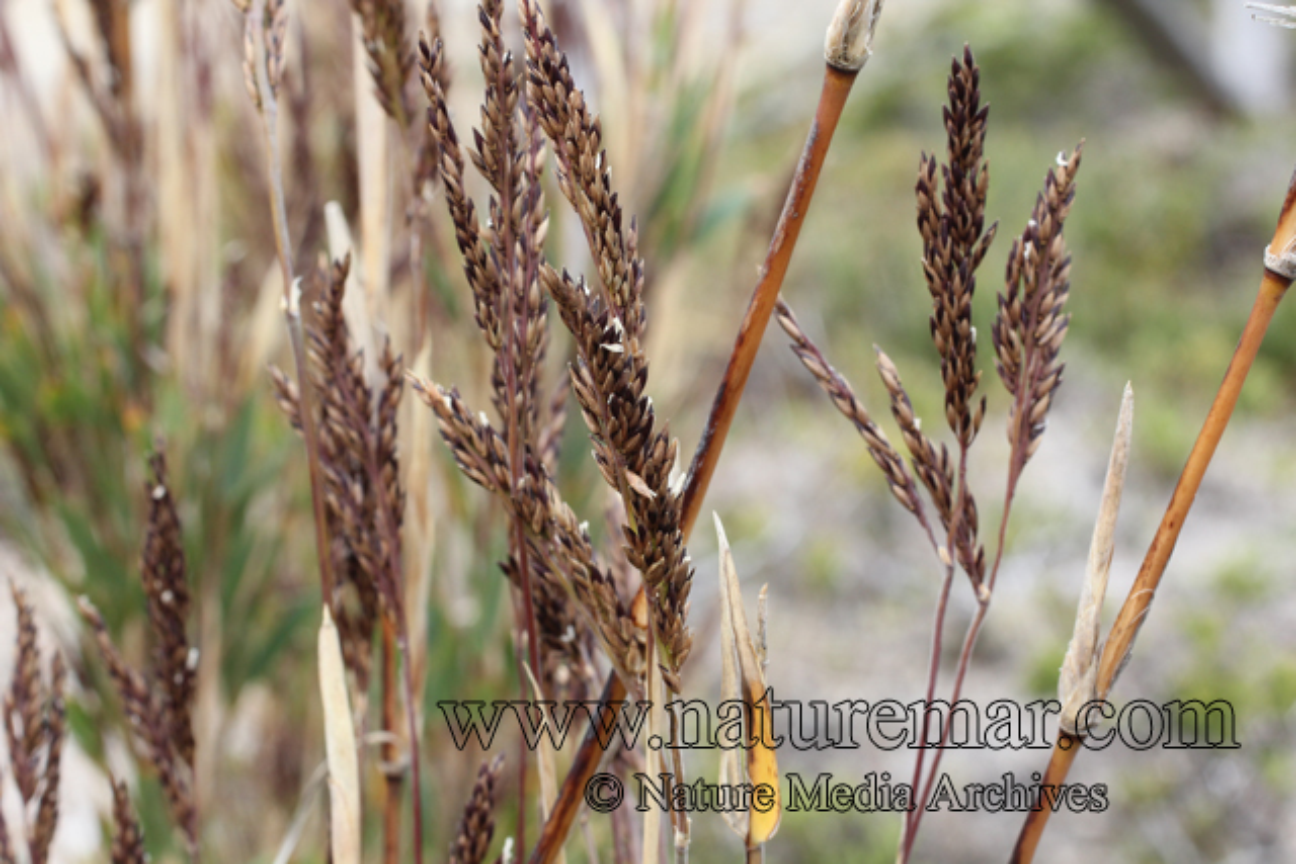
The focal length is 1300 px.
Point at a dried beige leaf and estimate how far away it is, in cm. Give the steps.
Position in the image: (1094, 583)
Edges: (1070, 733), (1130, 389)
Size in pixels = sqrt((1130 - 1070)^2 + (733 - 389)^2) = 349 px
Real size: about 5.5 cm
Depth = focal length * real size / size in pixels = 1300 * 5.5 / 349 = 20.5 cm
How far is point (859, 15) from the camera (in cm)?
18.4
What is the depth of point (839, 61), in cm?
18.4
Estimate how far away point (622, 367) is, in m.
0.177
